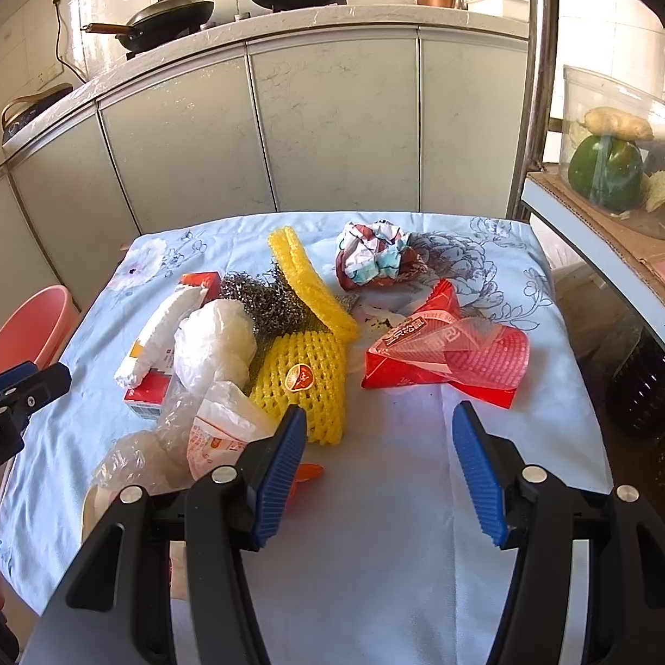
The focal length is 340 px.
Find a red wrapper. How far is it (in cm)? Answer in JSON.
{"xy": [449, 357], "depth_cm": 18.9}
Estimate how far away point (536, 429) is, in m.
0.18
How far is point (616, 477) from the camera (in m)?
0.48
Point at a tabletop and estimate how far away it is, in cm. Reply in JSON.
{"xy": [405, 509], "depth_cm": 16.1}
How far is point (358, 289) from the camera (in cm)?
28.2
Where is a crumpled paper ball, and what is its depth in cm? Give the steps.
Position in the image: (378, 256)
Endpoints: (335, 258), (410, 248)
Size in pixels = sqrt((410 - 335)^2 + (258 - 248)^2) = 76 px
Actual size: about 6.1 cm
Depth = focal length * actual size / size in pixels = 340 * 6.1 / 76 = 27.3 cm
